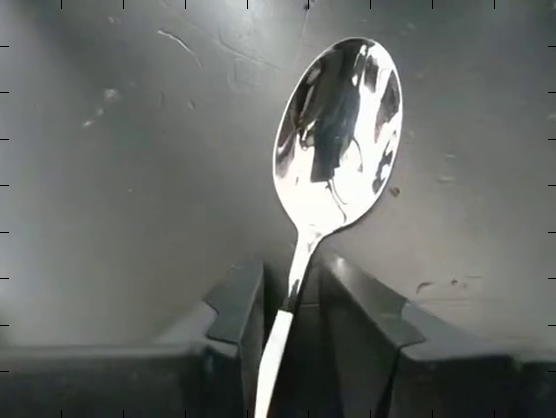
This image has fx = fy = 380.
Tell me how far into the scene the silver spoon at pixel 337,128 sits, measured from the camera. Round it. 12 centimetres.
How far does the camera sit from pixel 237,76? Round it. 13 centimetres.
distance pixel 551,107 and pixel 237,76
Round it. 10 centimetres.
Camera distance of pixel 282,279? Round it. 11 centimetres.
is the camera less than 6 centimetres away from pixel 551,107 No.
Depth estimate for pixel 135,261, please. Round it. 12 centimetres.
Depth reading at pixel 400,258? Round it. 11 centimetres.
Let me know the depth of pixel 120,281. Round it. 12 centimetres.
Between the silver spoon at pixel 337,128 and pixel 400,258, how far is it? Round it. 4 centimetres.
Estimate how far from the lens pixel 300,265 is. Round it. 11 centimetres.
